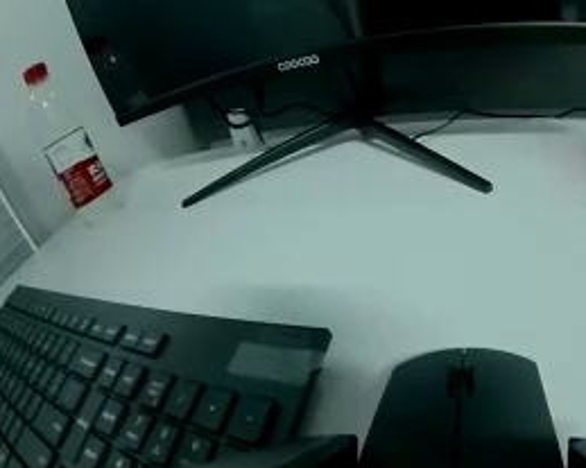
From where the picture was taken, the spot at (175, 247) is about 33 centimeters away.
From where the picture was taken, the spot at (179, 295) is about 26 centimeters away.
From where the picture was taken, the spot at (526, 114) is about 32 centimeters away.
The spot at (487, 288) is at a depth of 15 centimeters.
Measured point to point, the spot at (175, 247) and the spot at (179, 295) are 8 centimeters apart.
